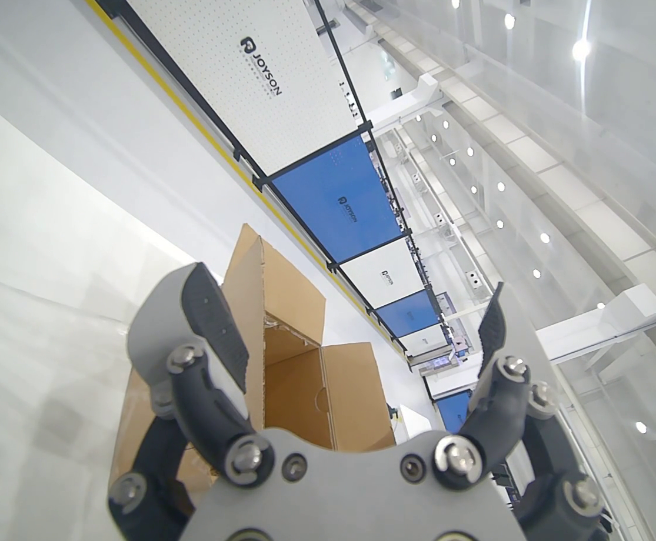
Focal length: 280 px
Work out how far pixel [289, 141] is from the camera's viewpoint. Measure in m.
2.394

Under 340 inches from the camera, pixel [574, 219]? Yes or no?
yes

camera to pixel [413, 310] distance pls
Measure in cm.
476.8

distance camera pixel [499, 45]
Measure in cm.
528.5

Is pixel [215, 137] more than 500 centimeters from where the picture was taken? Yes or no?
no

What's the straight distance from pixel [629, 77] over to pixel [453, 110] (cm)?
390.2

